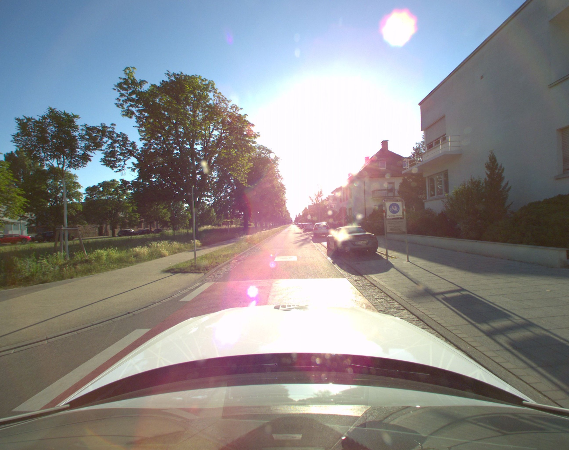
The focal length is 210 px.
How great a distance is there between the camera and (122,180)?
1466 cm

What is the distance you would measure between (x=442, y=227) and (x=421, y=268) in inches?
292

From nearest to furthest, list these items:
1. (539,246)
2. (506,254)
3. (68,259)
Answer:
(539,246) < (506,254) < (68,259)

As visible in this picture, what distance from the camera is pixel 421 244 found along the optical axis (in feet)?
35.8

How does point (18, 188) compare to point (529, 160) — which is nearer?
point (529, 160)

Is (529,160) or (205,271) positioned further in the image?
(529,160)

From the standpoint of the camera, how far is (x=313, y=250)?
1189 cm

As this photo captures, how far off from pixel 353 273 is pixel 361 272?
0.94 ft

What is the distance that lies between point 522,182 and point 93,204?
5439cm

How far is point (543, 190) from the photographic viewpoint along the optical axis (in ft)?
26.5

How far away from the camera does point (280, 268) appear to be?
7.43m

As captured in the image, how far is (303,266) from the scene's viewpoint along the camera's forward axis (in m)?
7.60

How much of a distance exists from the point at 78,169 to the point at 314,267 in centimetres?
992

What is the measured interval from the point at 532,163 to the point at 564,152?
0.88 meters

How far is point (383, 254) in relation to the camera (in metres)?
9.07

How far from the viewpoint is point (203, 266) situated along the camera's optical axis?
7856 mm

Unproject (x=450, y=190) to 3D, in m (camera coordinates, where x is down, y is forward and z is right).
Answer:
(-1.96, 12.79, 9.71)

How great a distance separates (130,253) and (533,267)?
47.4 ft

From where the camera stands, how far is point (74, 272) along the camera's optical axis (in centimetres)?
684

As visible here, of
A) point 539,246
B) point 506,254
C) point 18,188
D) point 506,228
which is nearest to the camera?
point 539,246

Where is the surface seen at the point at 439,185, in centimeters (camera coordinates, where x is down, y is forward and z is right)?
(-253, 1446, 1027)

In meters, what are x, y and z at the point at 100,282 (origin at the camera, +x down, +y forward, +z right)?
(1.64, 6.02, -5.32)

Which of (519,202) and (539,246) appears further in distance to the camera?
(519,202)
